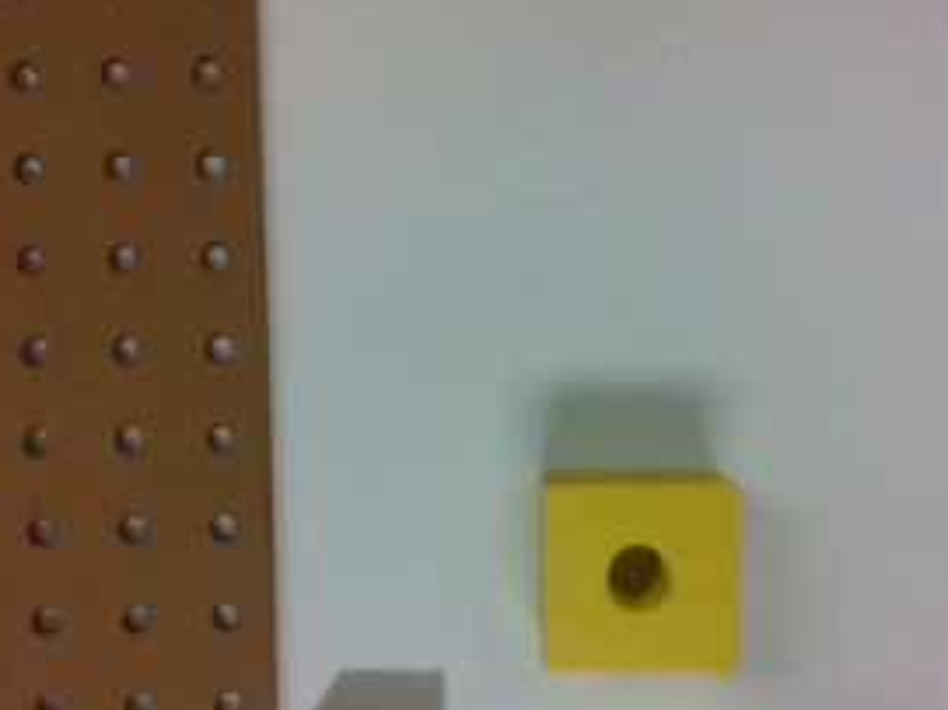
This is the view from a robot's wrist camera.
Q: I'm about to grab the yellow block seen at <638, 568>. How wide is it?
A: 1.9 inches.
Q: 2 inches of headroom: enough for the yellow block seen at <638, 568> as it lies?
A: Yes.
